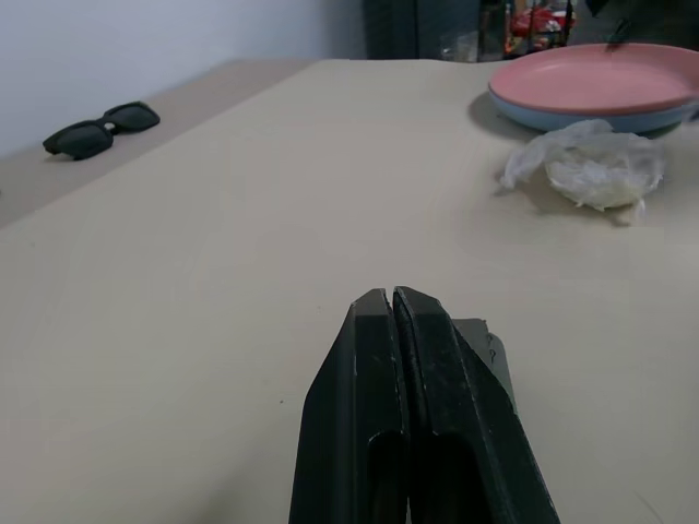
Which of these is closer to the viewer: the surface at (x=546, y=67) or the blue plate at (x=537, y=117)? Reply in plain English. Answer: Pretty sure it's the blue plate at (x=537, y=117).
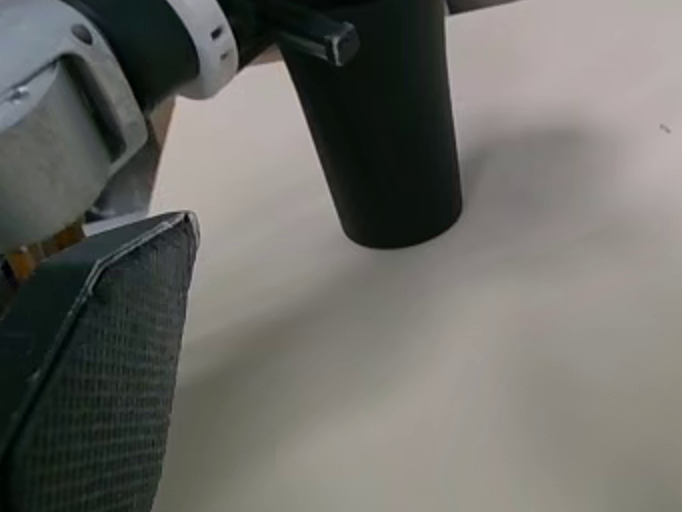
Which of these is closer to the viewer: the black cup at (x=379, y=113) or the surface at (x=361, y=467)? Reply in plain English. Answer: Pretty sure it's the surface at (x=361, y=467).
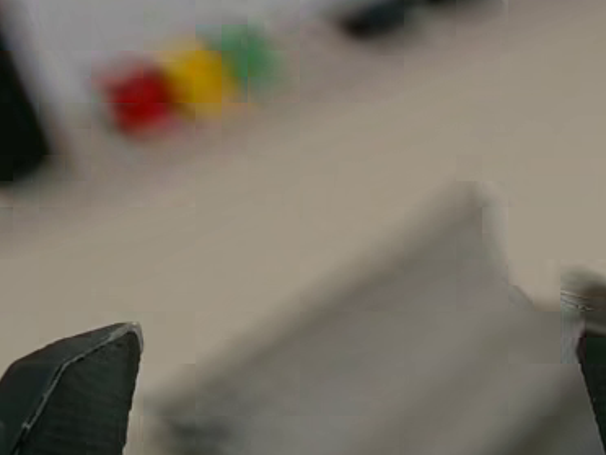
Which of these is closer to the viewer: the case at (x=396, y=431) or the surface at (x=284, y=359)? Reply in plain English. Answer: Pretty sure it's the case at (x=396, y=431).
